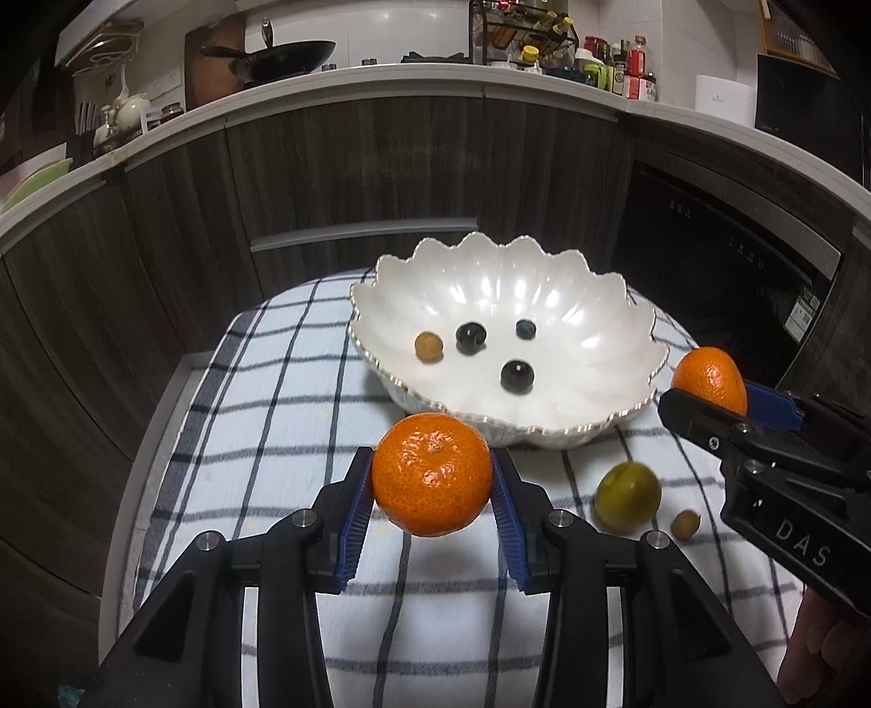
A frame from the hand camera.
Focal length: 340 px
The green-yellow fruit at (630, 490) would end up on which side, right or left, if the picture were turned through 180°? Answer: left
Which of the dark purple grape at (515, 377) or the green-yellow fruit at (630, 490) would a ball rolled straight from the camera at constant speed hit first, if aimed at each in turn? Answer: the green-yellow fruit
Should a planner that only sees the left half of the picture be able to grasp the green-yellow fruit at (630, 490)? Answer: no
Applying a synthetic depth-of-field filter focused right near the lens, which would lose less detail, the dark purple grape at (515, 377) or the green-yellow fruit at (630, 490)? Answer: the green-yellow fruit
